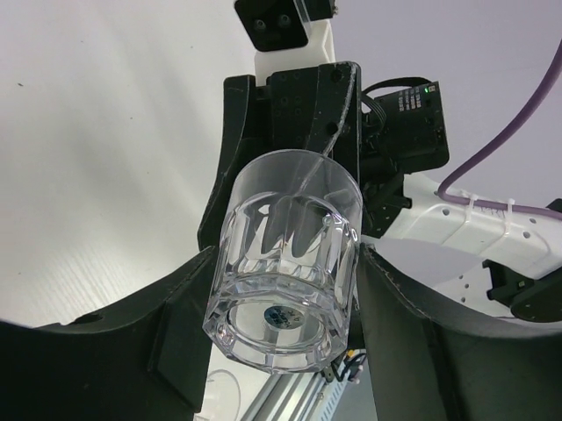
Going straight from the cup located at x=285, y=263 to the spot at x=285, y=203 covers 2.5 cm.
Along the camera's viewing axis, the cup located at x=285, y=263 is 11.2 cm out.
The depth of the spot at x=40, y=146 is 33.4 cm.
